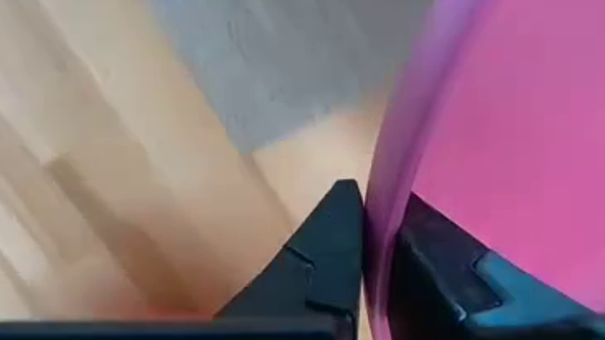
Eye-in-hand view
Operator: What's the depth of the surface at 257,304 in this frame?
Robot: 6.3 cm.
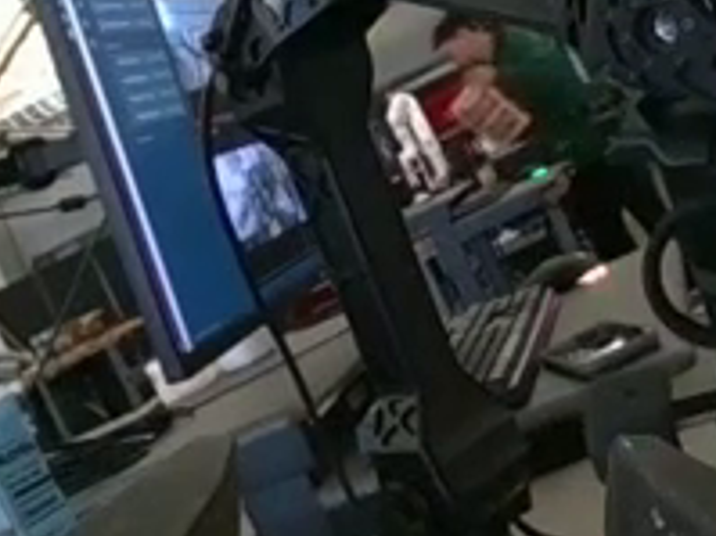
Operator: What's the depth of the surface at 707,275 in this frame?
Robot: 47.1 cm.
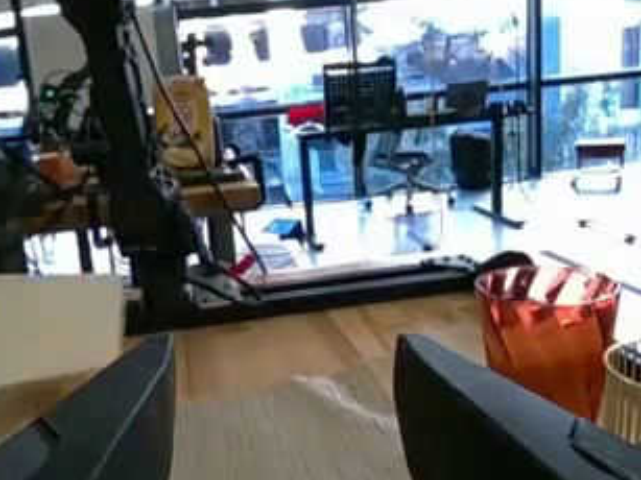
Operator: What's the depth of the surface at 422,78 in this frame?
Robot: 395.4 cm.
